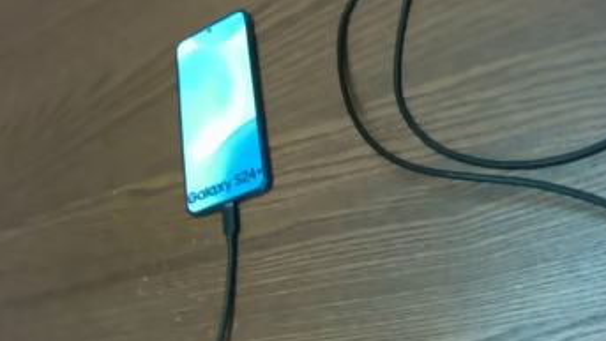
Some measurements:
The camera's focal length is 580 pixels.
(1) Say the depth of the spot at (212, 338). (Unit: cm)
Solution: 41.0 centimeters
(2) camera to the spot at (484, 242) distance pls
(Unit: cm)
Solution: 32.6 centimeters
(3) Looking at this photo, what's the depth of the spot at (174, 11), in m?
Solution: 0.537 meters
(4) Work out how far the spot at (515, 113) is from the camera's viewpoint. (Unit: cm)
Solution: 34.0 centimeters
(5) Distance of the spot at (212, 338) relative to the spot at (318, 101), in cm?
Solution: 18.6 centimeters
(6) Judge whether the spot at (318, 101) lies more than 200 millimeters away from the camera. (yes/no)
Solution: yes
